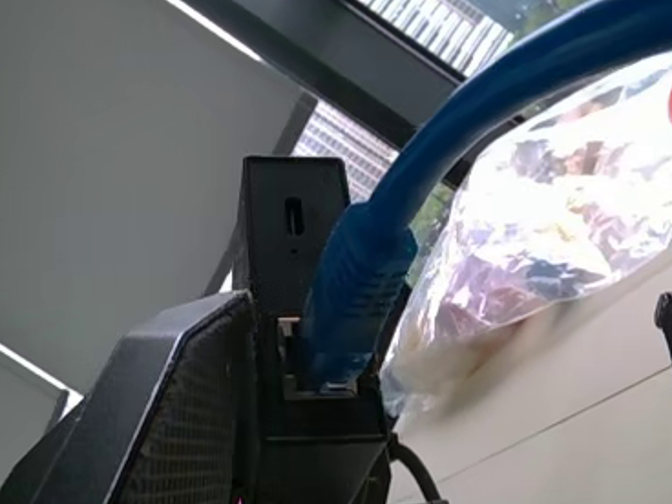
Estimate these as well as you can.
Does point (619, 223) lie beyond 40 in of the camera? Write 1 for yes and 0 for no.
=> 0
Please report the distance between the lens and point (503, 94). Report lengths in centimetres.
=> 7.1 cm
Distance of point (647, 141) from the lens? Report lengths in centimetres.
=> 48.1 cm
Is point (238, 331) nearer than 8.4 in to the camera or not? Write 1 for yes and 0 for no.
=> 1
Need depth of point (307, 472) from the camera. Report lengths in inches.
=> 5.3 in
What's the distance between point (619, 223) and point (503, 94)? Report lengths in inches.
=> 16.3 in
